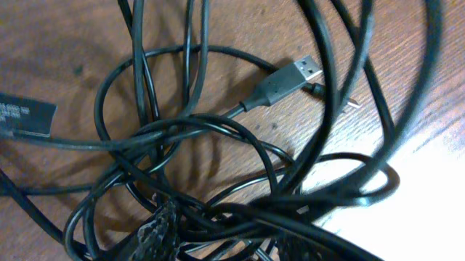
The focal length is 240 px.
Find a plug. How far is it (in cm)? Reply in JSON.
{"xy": [288, 79], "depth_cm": 13.2}
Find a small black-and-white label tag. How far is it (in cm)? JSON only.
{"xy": [26, 113], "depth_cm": 10.6}
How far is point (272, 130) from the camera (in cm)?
13.5
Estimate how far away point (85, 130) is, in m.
0.11
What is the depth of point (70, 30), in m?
0.12
